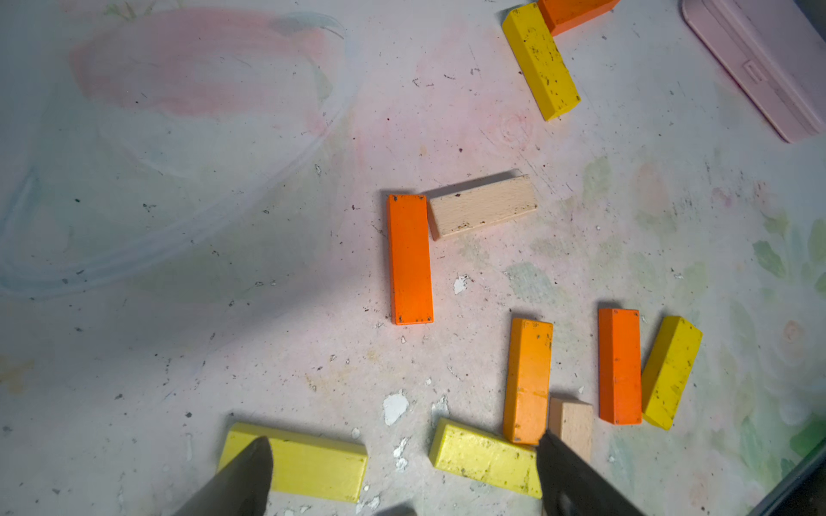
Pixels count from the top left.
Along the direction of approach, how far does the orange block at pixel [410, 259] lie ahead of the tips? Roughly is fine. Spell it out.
five inches
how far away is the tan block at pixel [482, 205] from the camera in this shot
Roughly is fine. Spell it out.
nine inches
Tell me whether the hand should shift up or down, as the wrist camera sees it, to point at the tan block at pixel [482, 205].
up
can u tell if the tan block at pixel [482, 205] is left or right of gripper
right
